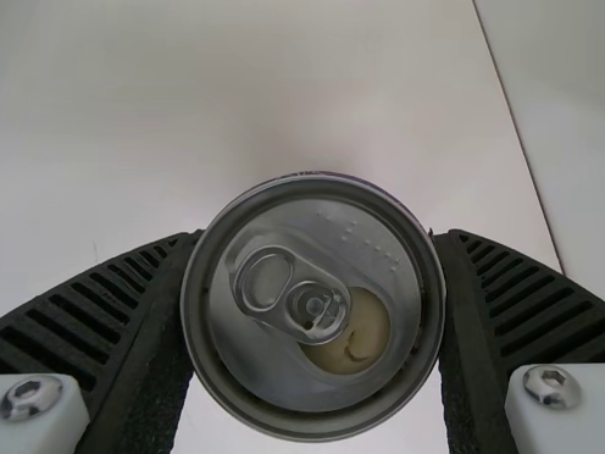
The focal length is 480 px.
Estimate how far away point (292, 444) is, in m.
0.243
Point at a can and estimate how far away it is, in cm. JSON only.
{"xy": [314, 293], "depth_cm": 9.5}
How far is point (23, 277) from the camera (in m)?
0.237
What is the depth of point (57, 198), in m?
0.240
